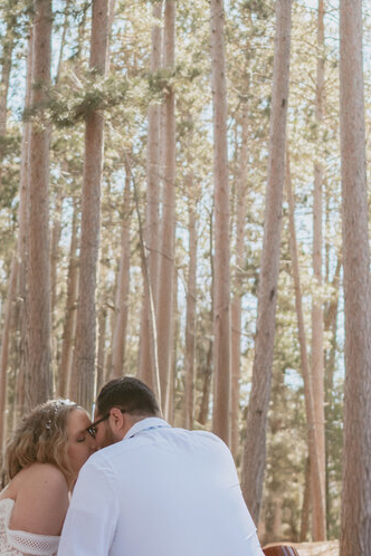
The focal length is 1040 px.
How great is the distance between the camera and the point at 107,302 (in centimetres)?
3256

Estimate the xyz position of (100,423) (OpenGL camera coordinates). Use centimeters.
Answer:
(-30, -51, -378)

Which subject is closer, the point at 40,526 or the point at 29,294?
the point at 40,526

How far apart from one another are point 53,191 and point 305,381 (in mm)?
7267

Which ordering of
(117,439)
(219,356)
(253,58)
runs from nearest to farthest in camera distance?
(117,439)
(219,356)
(253,58)

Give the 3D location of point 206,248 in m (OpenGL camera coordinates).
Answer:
(0.59, 0.86, -30.17)

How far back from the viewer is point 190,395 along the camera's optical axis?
741 inches

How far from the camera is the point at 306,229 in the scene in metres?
30.3

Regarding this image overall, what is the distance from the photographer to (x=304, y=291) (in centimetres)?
2142

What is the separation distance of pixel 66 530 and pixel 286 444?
92.4 ft

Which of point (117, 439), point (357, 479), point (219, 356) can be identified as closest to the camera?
point (117, 439)

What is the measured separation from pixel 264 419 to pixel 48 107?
440 centimetres

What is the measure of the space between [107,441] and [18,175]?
51.9 feet

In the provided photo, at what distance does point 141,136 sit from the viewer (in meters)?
25.1

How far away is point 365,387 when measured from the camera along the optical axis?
11.4 metres

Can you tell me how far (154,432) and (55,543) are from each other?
2.53 ft

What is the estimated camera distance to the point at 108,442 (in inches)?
151

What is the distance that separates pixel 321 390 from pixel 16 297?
6379mm

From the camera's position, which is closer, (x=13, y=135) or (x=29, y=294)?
(x=29, y=294)

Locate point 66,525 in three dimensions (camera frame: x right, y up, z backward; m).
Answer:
(-0.36, -0.74, -3.29)

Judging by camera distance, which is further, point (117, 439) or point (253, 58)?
point (253, 58)

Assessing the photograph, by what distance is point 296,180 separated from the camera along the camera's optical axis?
27.1m

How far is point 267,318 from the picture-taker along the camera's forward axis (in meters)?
12.7
